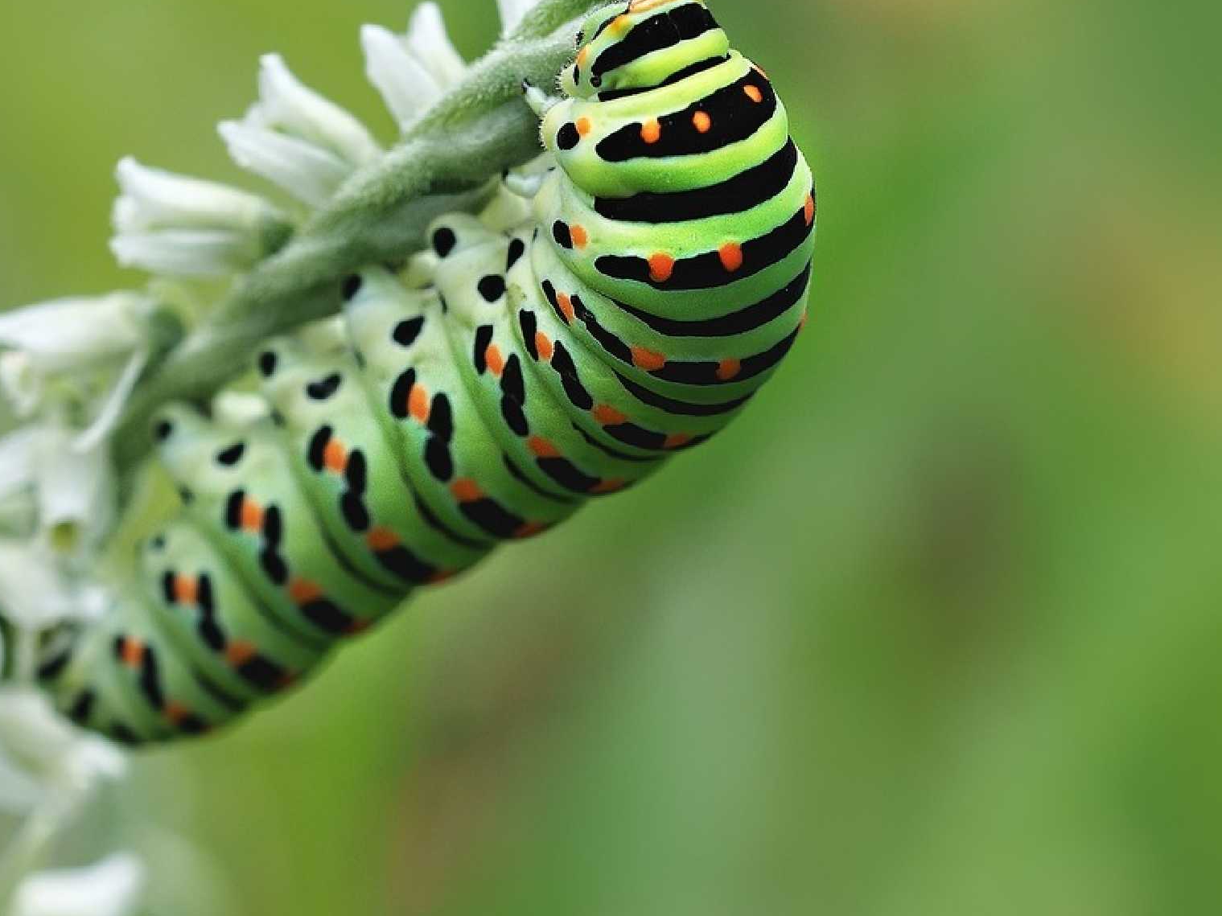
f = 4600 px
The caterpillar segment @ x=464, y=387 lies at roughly 14.8 centimeters from the camera.
